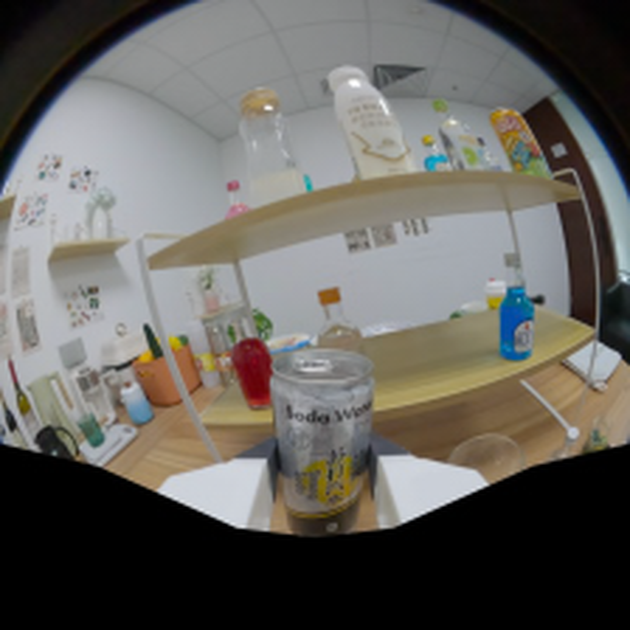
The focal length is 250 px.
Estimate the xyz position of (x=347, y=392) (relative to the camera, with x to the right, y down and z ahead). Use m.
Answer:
(0.013, 0.030, 0.094)

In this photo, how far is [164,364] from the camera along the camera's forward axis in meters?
0.587

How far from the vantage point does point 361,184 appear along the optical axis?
143mm

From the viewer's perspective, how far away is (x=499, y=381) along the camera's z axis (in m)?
0.158

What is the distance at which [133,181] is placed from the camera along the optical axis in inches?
33.28

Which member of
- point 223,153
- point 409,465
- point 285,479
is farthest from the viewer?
point 223,153

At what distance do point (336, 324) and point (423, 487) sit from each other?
0.148 metres

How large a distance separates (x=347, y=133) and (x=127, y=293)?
43.34 inches

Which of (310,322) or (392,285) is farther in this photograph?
(310,322)

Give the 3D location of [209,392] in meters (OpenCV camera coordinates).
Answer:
(-0.319, 0.229, 0.671)

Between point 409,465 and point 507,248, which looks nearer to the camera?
point 409,465

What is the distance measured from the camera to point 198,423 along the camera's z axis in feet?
0.682

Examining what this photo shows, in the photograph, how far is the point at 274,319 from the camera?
214.4 cm

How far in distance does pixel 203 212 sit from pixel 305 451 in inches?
73.49

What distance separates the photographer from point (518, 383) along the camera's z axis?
0.332 m

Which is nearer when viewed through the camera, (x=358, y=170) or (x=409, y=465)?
(x=409, y=465)

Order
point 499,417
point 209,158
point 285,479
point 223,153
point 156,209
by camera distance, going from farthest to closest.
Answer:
point 223,153 → point 209,158 → point 156,209 → point 499,417 → point 285,479

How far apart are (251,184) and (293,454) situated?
19.2cm

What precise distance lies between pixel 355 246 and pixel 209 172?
1382mm

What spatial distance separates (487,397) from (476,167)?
380 mm

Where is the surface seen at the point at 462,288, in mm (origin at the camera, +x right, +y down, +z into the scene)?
(1260, -244, 1824)

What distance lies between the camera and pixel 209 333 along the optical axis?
59.4 cm

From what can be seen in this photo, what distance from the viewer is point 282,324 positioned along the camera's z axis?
2.143 metres
